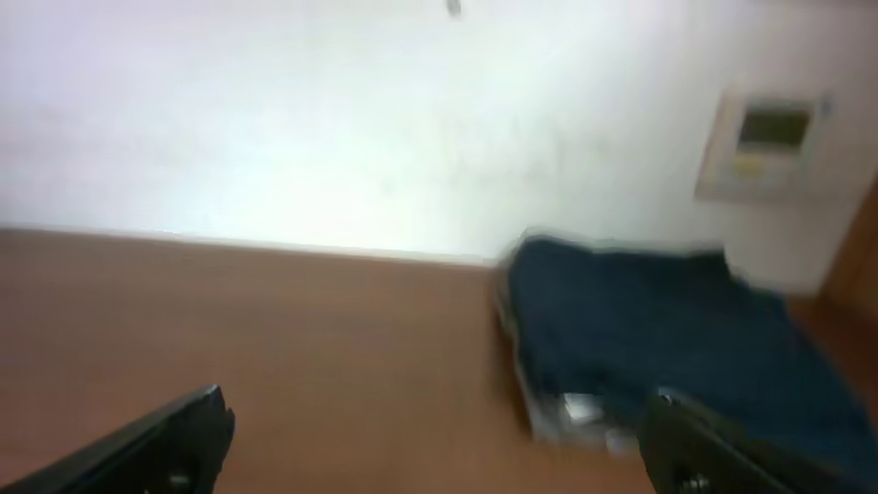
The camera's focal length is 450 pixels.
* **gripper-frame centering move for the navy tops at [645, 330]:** Right 19.2 centimetres, down 16.9 centimetres.
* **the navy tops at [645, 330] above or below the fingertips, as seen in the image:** Above.
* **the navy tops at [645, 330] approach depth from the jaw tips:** 27.0 centimetres.
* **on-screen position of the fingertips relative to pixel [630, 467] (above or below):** Above.
